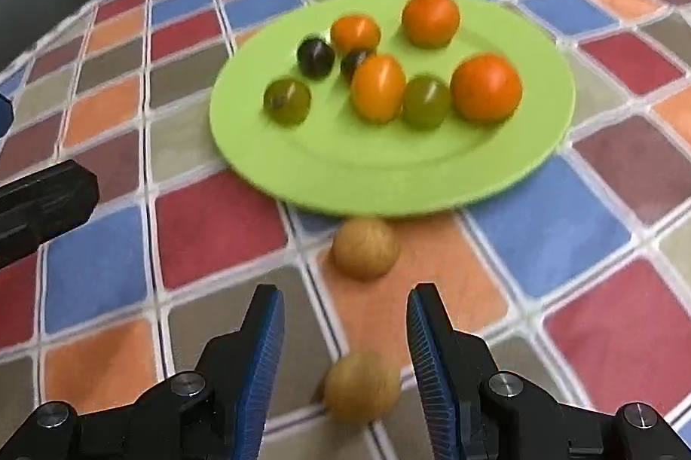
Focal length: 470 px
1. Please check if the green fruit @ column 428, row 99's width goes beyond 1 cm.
Yes
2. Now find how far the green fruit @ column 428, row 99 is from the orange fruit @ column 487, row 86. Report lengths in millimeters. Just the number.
32
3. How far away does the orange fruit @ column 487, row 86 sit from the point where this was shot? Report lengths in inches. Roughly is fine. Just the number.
9
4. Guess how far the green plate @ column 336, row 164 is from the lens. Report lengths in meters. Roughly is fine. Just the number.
0.24
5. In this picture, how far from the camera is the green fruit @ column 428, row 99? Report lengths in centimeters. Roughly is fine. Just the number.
24
